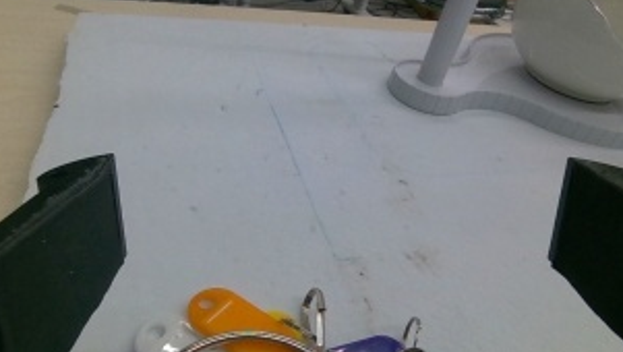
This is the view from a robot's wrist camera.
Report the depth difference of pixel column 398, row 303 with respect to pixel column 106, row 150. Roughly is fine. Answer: roughly -33mm
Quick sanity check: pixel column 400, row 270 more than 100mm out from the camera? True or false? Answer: true
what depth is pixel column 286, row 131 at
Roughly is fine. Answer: roughly 284mm
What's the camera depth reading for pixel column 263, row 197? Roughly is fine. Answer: roughly 237mm
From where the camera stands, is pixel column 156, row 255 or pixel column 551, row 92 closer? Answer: pixel column 156, row 255
